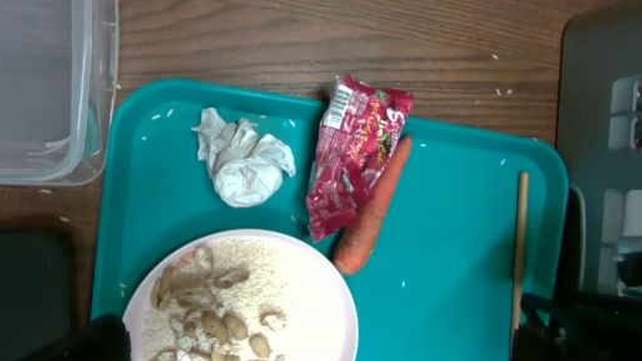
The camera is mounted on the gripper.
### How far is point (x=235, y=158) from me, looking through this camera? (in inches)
11.8 in

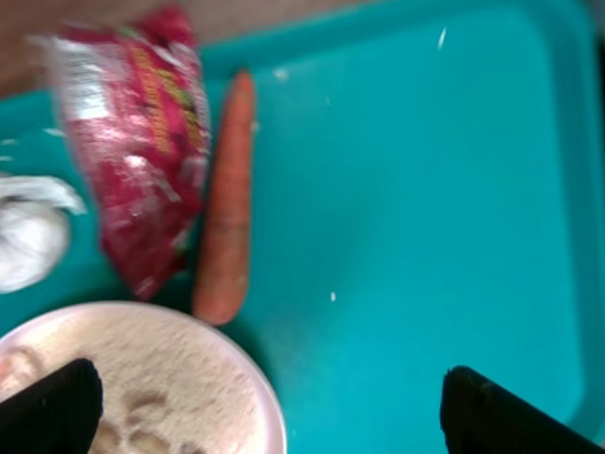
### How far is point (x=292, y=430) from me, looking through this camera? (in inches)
10.9 in

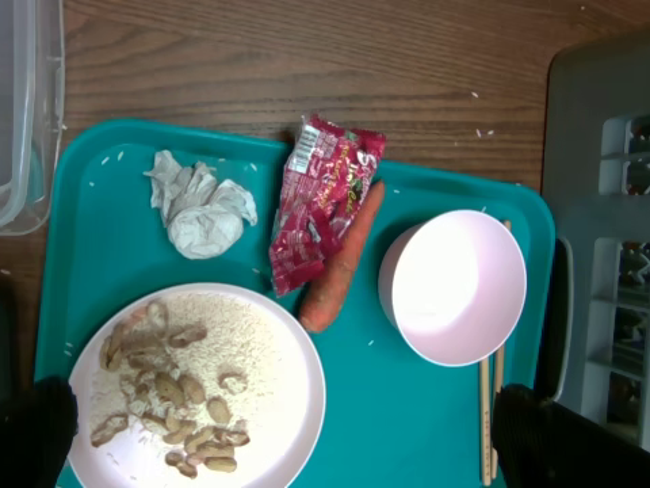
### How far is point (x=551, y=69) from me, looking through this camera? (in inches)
16.7 in

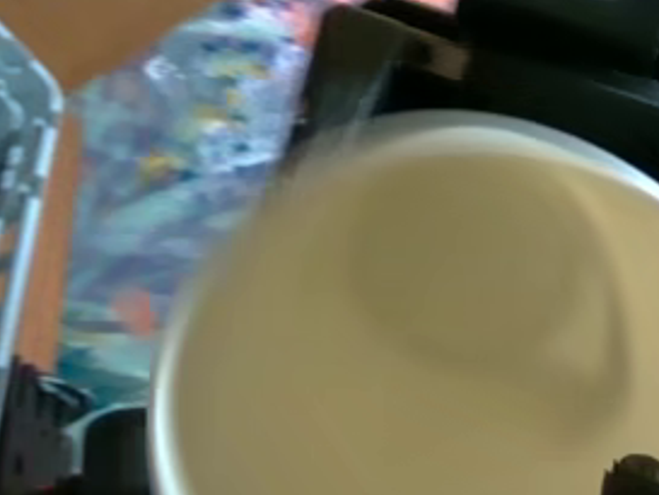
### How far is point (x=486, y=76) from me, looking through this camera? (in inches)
7.5 in

